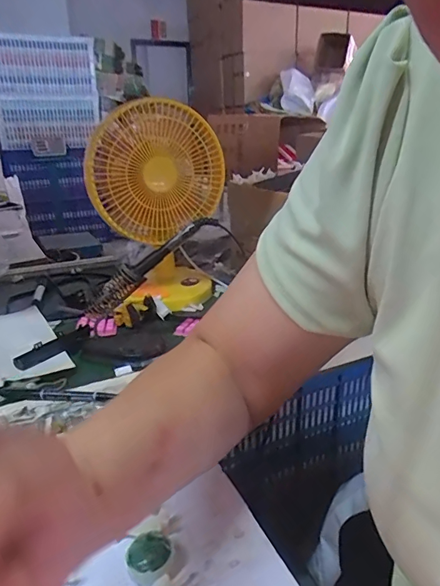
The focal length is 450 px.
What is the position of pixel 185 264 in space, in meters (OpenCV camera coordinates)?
(-0.070, -0.058, 0.926)

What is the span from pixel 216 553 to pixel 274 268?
0.699 ft

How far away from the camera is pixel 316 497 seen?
1179 millimetres

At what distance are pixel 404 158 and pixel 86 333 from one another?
1.673ft

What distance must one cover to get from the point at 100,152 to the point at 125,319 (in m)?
0.255

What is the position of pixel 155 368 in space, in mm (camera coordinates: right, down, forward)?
(-47, 55, 327)

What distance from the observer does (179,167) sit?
2.314ft

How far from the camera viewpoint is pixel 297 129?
2080 mm

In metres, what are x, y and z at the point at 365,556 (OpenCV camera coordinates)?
(0.131, 0.237, 0.406)

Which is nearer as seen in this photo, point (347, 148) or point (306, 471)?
point (347, 148)

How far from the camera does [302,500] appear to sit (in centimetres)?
117.2

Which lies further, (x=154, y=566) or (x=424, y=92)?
(x=154, y=566)

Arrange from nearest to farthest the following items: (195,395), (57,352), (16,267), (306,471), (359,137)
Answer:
1. (359,137)
2. (195,395)
3. (57,352)
4. (16,267)
5. (306,471)

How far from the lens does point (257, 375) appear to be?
1.028 feet

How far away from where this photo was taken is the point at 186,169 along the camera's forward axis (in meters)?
0.715

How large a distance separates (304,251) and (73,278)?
76.0cm

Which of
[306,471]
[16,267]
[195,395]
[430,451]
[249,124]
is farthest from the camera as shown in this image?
[249,124]

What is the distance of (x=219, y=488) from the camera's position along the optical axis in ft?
1.227

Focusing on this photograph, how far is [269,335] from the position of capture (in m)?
0.309

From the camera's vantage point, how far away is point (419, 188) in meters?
0.223

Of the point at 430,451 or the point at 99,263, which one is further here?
the point at 99,263

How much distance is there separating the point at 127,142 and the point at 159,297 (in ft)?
0.802
